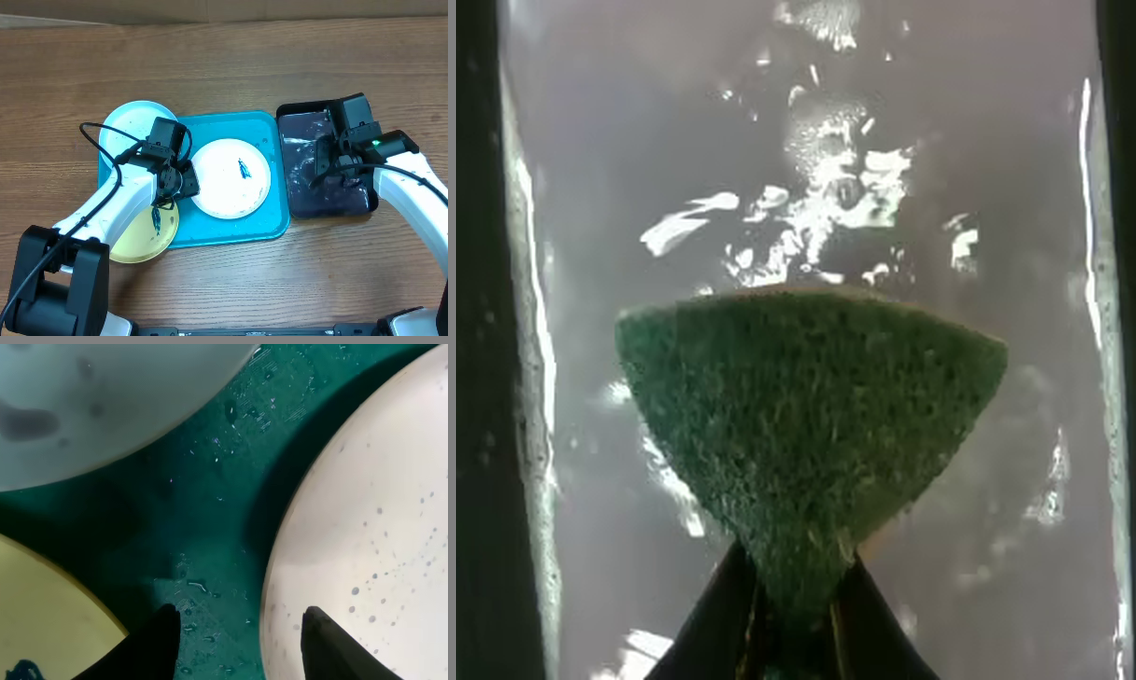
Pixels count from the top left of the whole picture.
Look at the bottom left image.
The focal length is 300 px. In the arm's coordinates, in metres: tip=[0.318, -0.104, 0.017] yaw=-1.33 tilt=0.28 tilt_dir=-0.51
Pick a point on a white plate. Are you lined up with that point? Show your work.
White plate: pixel (408, 522)
Going straight down, the gripper lands at: (227, 587)
Offset right in the image ≈ 0.073 m
Offset up in the image ≈ 0.023 m
Image right, in the arm's axes = (cos(yaw), sin(yaw)) = (cos(-1.33), sin(-1.33)) = (0.238, -0.971)
Image up, in the arm's axes = (-sin(yaw), cos(yaw)) = (0.971, 0.238)
Move = offset right · image right + offset up · image up = 0.073 · (0.238, -0.971) + 0.023 · (0.971, 0.238) = (0.040, -0.065) m
New position = tip + move = (0.318, -0.104) + (0.040, -0.065) = (0.358, -0.169) m
Length of the move = √(0.040² + (-0.065)²) = 0.076 m
Lined up (within 0.02 m)? 0.076 ≥ 0.02, so no
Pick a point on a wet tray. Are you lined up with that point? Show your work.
Wet tray: pixel (212, 512)
Going straight down, the gripper lands at: (227, 587)
Offset right in the image ≈ -0.005 m
Offset up in the image ≈ 0.030 m
Image right, in the arm's axes = (cos(yaw), sin(yaw)) = (cos(-1.33), sin(-1.33)) = (0.238, -0.971)
Image up, in the arm's axes = (-sin(yaw), cos(yaw)) = (0.971, 0.238)
Move = offset right · image right + offset up · image up = -0.005 · (0.238, -0.971) + 0.030 · (0.971, 0.238) = (0.028, 0.012) m
New position = tip + move = (0.318, -0.104) + (0.028, 0.012) = (0.346, -0.092) m
Length of the move = √(0.028² + 0.012²) = 0.030 m
Lined up (within 0.02 m)? 0.030 ≥ 0.02, so no
